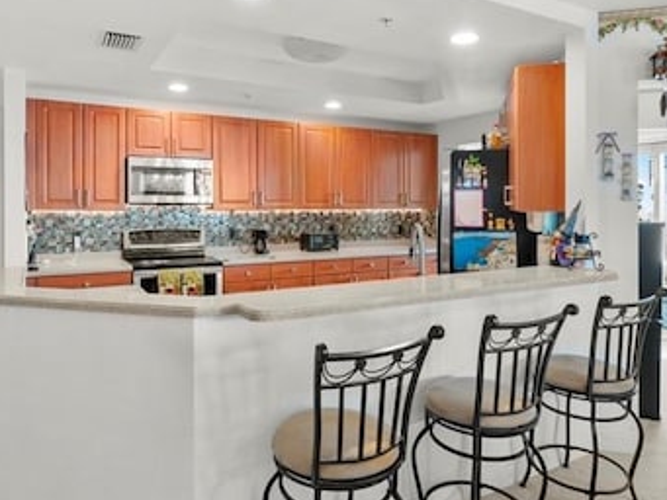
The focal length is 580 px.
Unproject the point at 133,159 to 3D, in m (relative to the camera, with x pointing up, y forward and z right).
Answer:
(0.76, 4.78, -1.66)

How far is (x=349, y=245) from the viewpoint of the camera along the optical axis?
6.22m

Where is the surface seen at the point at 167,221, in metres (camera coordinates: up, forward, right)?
(0.26, 5.17, -1.48)

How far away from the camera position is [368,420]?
2202 mm

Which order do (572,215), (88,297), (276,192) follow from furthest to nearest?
(276,192), (572,215), (88,297)

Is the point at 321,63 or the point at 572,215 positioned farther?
the point at 321,63

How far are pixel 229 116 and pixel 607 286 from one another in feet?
11.4

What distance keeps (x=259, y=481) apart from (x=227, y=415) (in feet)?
0.93

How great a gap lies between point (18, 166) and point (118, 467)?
104 inches

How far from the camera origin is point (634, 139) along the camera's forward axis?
3164mm

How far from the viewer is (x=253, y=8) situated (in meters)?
3.02

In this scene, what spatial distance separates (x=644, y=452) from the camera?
3246 millimetres

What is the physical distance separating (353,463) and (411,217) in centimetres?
494

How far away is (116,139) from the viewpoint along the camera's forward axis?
4.71m

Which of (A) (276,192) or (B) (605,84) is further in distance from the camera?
(A) (276,192)

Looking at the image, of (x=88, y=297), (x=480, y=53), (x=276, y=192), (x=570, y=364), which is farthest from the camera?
(x=276, y=192)

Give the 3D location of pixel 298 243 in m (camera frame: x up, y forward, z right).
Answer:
(0.08, 5.98, -0.36)

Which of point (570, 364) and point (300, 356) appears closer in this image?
point (300, 356)

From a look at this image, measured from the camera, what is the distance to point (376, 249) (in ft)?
20.0

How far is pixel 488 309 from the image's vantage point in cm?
270

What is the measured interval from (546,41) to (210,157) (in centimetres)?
295

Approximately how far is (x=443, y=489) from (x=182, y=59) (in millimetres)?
3236

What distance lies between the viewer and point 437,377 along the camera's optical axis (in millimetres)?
2520
